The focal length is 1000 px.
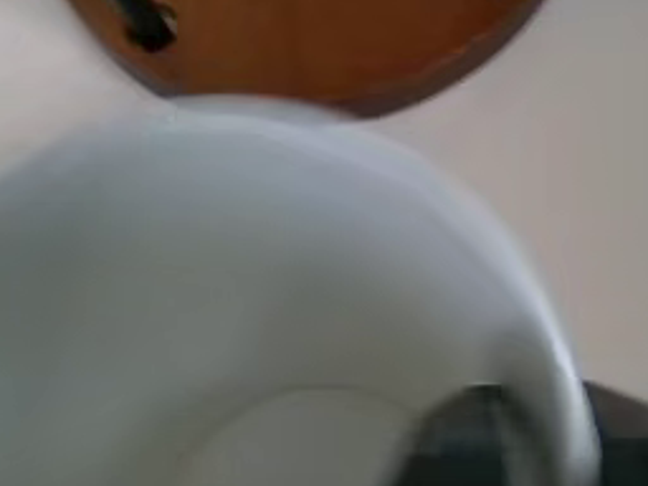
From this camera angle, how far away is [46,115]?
20.6 centimetres

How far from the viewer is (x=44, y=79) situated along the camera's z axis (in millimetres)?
208

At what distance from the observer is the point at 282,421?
141 millimetres

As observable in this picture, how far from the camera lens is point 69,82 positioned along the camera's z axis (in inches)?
8.17

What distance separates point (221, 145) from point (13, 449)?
41 millimetres

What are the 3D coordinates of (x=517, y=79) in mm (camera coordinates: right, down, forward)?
(37, -31, 189)

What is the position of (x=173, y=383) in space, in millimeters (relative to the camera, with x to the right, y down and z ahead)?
(-19, 18, 126)

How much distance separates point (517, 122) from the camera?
0.613 feet

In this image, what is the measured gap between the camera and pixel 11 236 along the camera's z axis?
9.3cm

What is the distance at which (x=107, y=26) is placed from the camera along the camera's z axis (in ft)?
0.659

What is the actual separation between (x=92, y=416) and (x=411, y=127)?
0.313 ft

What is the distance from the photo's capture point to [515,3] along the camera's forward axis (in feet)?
0.606

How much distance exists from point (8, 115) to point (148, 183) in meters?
0.125

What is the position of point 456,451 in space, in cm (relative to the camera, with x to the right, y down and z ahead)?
(1.0, 1.6, 7.4)

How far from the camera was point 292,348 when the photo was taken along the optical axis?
0.433 feet

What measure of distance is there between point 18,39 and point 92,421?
0.387 feet
